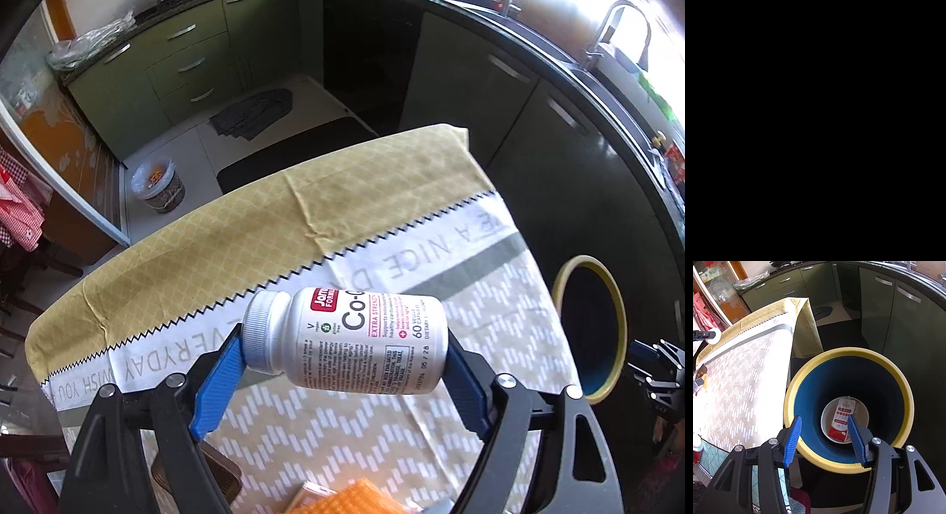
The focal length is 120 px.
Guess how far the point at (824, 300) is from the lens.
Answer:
143.8 cm or so.
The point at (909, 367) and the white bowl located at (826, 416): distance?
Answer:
Approximately 44.7 cm.
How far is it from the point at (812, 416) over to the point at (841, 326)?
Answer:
About 124.0 cm.
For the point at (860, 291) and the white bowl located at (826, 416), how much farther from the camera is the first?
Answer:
31.1 cm.
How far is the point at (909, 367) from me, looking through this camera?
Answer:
About 43.8 cm from the camera.
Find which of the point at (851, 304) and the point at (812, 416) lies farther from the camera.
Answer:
The point at (851, 304) is further away.
